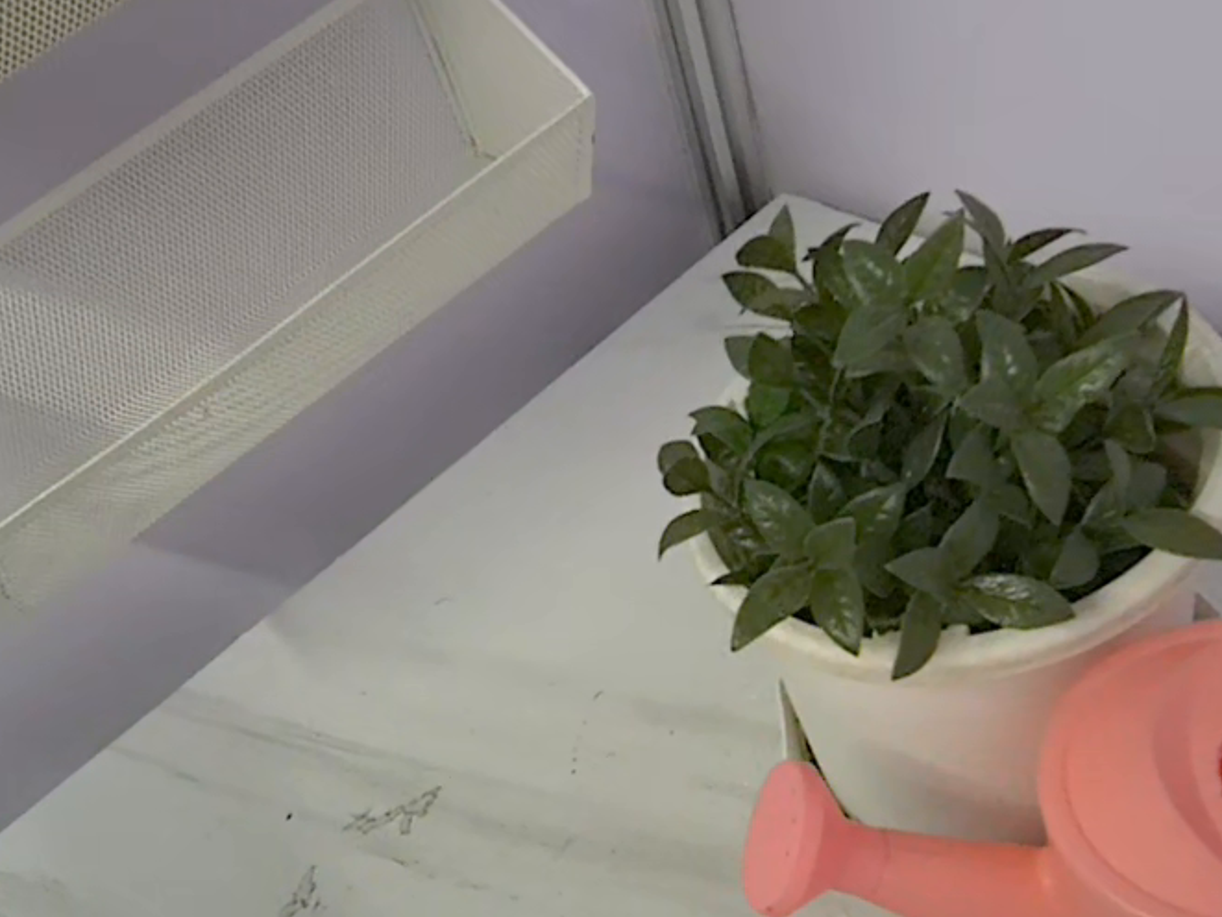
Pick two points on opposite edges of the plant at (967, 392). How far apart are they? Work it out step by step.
Physical size ≈ 13.3 cm
Edges: (916, 670), (999, 219)
Size in the image = √((999 - 916)² + (670 - 219)²) = 459 px
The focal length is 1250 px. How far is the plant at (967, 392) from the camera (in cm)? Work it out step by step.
Distance = focal length × physical size / size in the image = 1250 × 13.3 / 459 = 36.2 cm
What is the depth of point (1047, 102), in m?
0.574
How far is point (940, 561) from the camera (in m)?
0.307
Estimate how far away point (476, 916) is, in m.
0.517
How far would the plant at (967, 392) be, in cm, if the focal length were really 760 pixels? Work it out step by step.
Distance = focal length × physical size / size in the image = 760 × 13.3 / 459 = 22.0 cm
